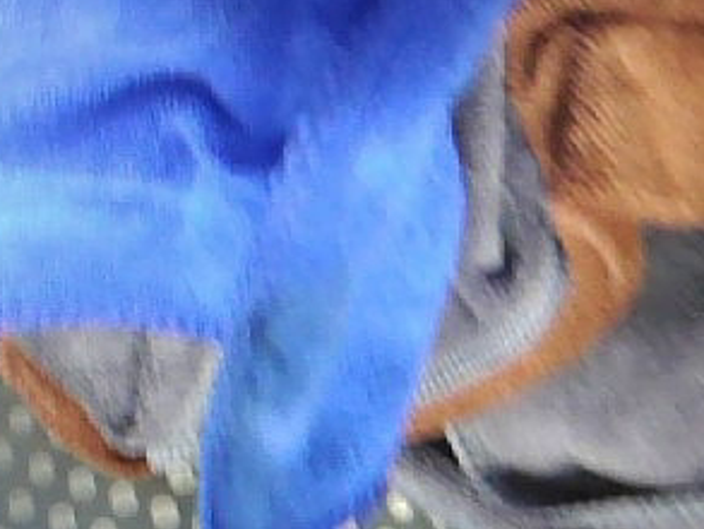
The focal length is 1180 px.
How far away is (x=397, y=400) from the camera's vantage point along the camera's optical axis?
0.634 feet

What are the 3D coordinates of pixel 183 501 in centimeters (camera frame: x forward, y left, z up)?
(27.2, 3.9, -5.5)

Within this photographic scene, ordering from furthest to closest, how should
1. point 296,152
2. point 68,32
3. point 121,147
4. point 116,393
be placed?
point 116,393 → point 121,147 → point 68,32 → point 296,152

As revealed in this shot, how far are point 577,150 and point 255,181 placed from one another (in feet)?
0.197

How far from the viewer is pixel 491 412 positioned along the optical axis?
0.240m

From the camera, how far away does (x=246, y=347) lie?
151 mm

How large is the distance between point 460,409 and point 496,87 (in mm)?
69

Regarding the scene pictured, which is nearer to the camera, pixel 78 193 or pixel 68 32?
pixel 68 32

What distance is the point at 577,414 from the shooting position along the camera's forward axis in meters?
0.229

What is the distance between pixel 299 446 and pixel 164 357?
0.087 metres

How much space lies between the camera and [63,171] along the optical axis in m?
0.206

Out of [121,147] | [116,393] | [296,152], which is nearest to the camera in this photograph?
[296,152]

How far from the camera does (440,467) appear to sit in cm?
25.8

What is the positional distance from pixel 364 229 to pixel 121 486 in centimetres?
14.0

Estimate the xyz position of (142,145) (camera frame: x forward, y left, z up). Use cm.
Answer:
(21.2, 3.8, 2.1)

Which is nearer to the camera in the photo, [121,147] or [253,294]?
[253,294]

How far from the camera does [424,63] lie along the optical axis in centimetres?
14.5

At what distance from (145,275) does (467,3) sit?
112 mm

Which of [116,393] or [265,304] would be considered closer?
[265,304]

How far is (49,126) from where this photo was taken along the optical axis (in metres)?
0.198

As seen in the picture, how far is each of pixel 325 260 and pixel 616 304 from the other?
8.0 cm

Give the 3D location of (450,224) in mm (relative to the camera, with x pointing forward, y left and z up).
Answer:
(186, -15, 6)

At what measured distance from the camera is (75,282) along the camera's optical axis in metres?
0.233
